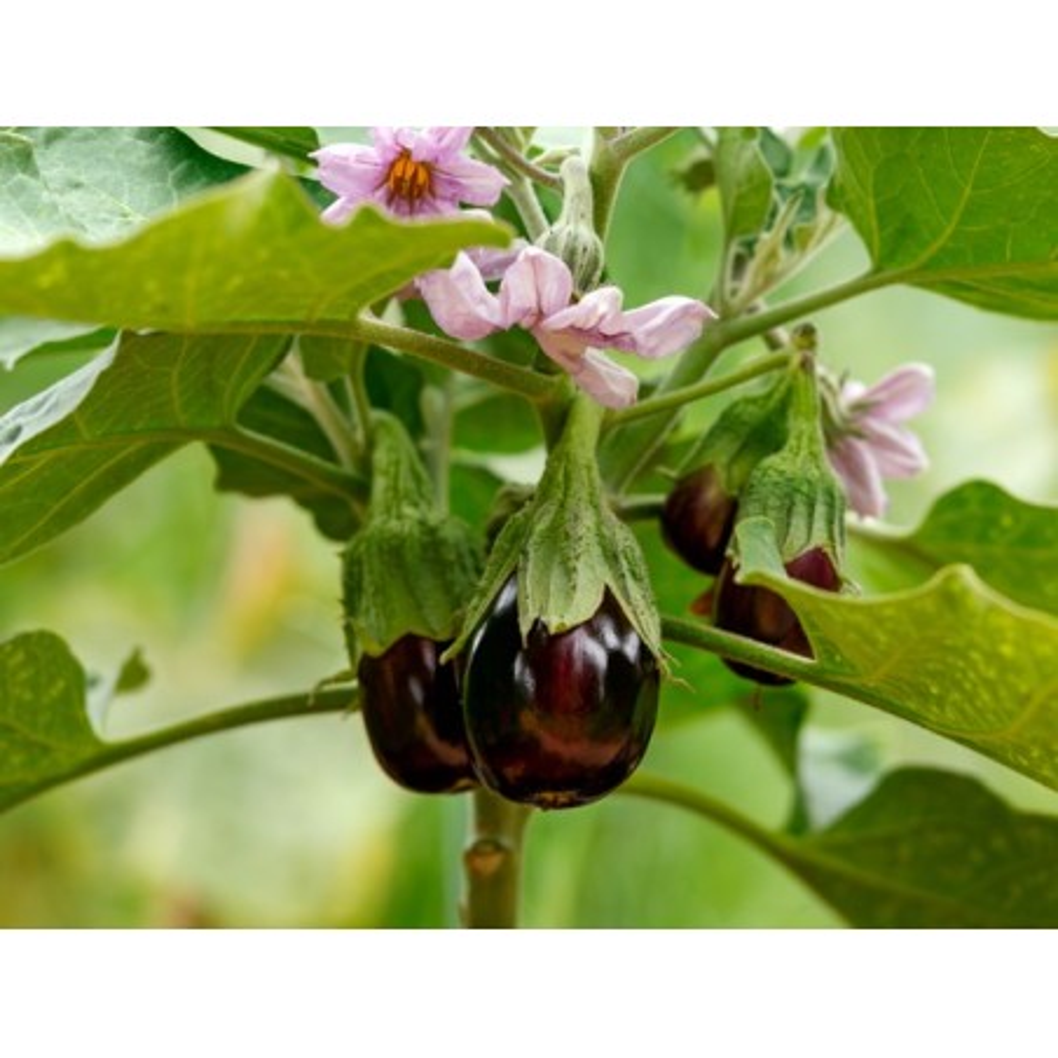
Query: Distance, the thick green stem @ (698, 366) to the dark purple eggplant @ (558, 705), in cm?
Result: 15.5 centimetres
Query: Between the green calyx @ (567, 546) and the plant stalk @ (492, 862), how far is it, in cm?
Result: 16.4 centimetres
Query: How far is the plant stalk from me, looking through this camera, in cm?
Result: 94.2 centimetres
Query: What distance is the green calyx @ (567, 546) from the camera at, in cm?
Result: 81.1 centimetres
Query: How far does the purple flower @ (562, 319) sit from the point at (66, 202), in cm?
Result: 16.4 centimetres
